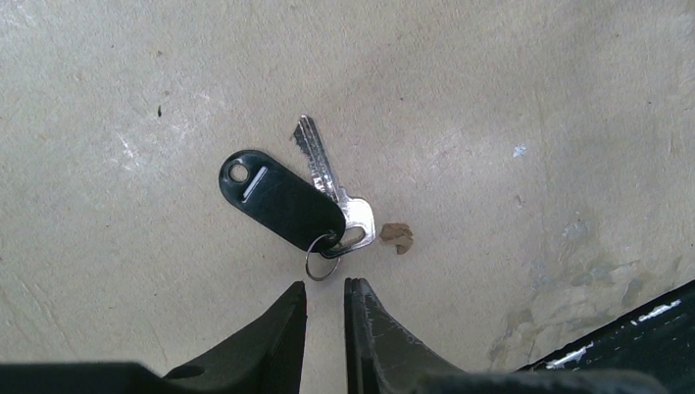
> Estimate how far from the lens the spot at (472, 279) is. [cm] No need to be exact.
17cm
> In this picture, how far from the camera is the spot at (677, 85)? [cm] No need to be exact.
15cm
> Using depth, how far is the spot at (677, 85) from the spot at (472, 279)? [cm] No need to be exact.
10cm
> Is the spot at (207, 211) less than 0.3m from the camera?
Yep
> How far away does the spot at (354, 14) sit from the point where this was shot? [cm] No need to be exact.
14cm
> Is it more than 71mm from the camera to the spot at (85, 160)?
Yep
